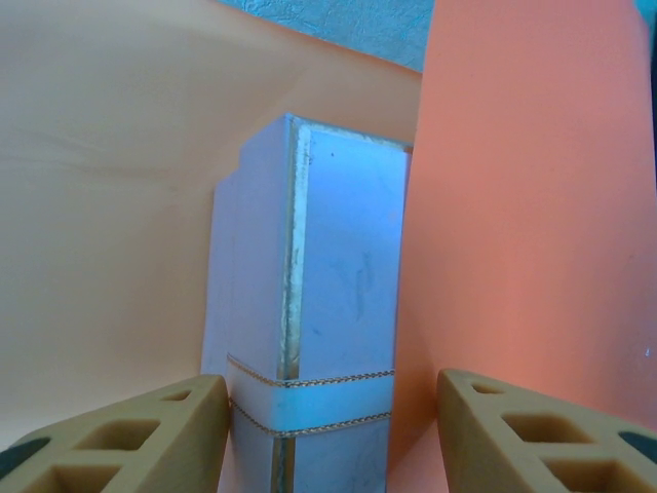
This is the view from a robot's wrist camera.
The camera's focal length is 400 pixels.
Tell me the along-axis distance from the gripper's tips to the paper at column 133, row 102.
0.063 meters
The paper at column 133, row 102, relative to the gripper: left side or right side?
left
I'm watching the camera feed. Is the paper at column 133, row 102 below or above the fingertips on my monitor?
above
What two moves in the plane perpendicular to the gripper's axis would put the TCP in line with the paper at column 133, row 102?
0.062 meters left, 0.057 meters up
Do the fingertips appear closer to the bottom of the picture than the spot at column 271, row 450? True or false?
false
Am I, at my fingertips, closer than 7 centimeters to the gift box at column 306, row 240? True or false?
true
